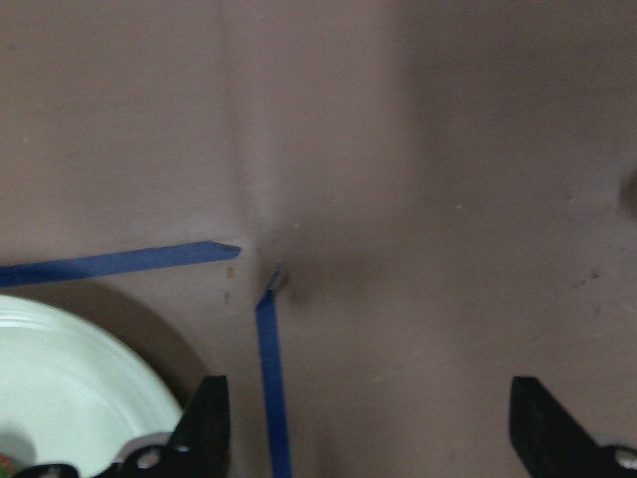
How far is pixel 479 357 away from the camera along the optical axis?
23.2 cm

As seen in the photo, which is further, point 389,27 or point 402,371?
point 402,371

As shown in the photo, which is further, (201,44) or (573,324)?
(573,324)

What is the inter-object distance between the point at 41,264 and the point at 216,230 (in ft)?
0.27

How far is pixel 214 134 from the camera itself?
20.9 centimetres

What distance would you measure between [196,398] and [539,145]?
18.3 cm

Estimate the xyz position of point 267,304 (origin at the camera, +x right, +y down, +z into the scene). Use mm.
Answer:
(-29, 31, 223)

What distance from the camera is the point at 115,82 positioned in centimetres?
20.3

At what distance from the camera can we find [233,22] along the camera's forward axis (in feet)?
0.66

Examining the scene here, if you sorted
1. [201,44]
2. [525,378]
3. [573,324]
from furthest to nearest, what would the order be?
[573,324]
[201,44]
[525,378]

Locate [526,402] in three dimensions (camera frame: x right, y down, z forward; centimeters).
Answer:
(5.2, 4.3, 12.1)

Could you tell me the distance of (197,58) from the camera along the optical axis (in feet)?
0.67

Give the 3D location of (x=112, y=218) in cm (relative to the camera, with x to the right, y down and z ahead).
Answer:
(-9.8, -0.9, 21.3)

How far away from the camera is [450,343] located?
23.0cm

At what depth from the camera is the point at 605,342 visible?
23.3 cm

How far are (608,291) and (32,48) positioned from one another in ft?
0.95

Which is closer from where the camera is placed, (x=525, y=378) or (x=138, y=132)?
(x=525, y=378)

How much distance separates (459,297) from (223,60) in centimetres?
15.4

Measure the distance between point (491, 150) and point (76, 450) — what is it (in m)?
0.24

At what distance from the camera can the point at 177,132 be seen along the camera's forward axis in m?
0.21

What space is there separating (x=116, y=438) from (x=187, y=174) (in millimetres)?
132

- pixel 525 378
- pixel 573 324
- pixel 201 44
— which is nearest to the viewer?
pixel 525 378

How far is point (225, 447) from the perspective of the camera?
4.94 inches
